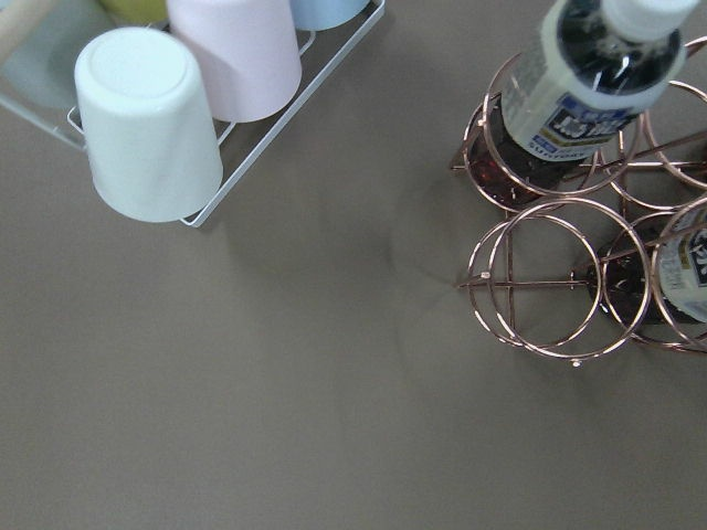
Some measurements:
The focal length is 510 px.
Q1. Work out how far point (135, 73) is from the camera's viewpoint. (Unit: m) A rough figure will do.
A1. 0.23 meters, roughly.

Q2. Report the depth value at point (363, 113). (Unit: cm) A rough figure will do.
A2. Maybe 40 centimeters.

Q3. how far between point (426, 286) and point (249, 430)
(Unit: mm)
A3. About 170 millimeters, straight-line.

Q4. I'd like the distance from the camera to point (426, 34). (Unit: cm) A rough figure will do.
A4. 40 centimeters or so.

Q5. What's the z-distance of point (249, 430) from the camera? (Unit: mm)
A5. About 382 millimeters.

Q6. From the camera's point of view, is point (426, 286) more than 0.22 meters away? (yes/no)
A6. yes

